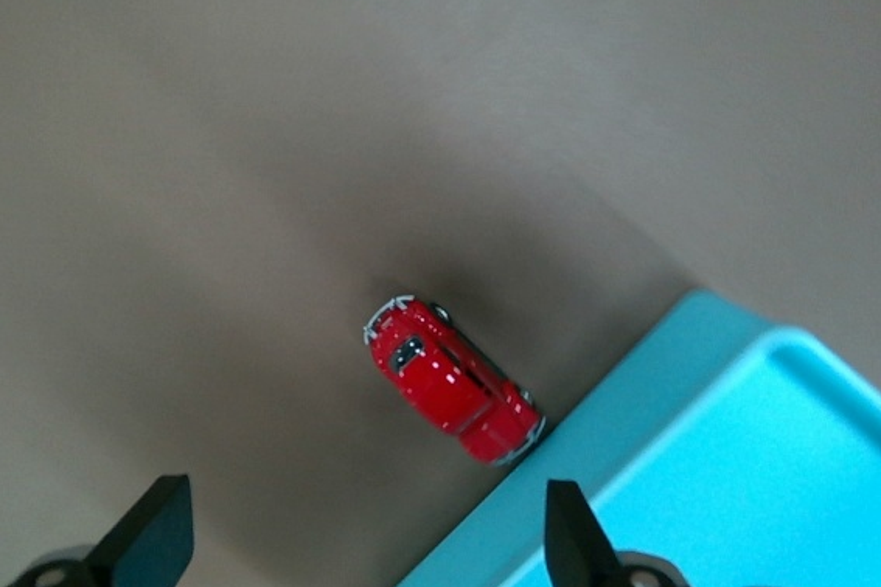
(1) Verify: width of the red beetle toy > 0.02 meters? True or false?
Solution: True.
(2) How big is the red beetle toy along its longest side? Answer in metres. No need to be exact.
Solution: Around 0.11 meters.
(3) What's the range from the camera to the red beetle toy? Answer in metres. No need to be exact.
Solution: Around 0.31 meters.
